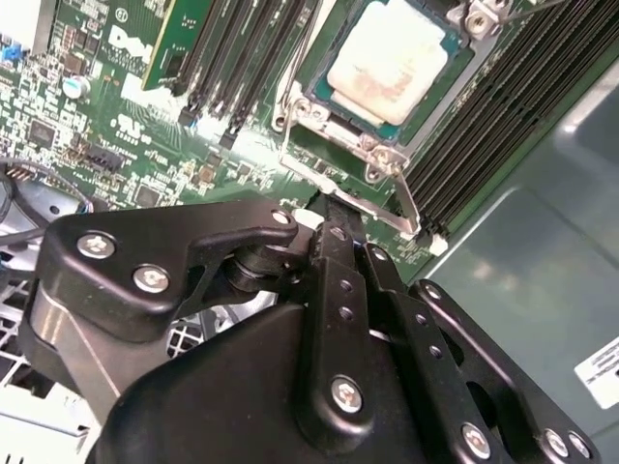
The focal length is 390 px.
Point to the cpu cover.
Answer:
(311, 109)

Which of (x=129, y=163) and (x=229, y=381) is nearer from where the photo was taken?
(x=229, y=381)

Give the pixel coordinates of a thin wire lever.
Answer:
[406, 199]

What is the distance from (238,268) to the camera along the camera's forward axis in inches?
4.18

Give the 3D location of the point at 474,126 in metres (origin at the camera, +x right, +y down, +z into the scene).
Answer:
(0.082, -0.052, 0.189)

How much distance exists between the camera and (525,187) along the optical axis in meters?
0.193

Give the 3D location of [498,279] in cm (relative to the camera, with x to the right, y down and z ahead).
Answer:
(9.2, 2.4, 18.4)

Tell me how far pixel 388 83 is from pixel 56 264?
0.152 meters

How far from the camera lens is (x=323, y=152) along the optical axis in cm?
19.8

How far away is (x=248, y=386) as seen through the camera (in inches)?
2.47

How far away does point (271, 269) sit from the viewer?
0.110m

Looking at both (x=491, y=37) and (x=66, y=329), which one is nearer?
(x=66, y=329)

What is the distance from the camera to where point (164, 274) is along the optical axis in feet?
0.235

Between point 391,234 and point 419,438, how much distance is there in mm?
162

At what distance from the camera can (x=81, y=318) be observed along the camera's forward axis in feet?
0.217

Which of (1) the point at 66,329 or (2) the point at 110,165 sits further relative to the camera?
(2) the point at 110,165

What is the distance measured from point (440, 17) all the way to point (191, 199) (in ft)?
0.494

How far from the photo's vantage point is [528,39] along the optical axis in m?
0.169

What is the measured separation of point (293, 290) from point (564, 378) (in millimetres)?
107
